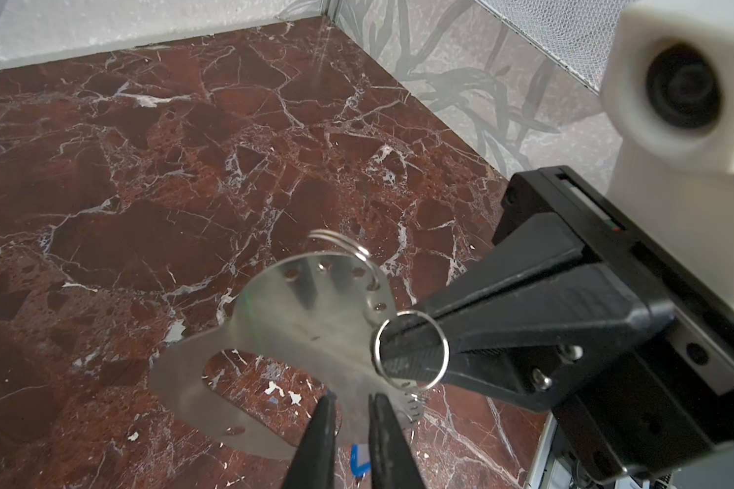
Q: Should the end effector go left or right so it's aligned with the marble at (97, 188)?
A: left
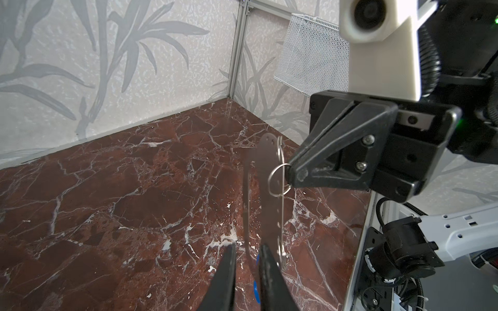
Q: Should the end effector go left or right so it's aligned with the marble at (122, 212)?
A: left
